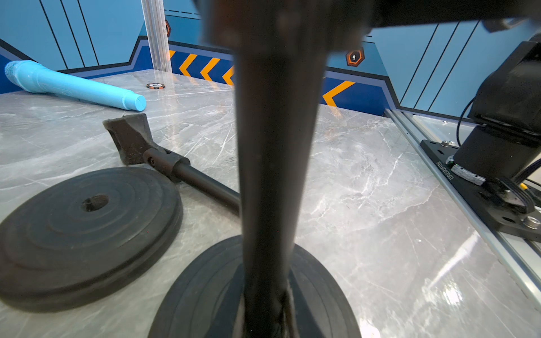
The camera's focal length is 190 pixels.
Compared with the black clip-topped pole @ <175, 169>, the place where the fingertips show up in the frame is lower.
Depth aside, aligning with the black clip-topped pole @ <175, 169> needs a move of 8.6cm left and 0.3cm up.
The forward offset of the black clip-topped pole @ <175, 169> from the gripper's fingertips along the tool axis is 9.9cm.
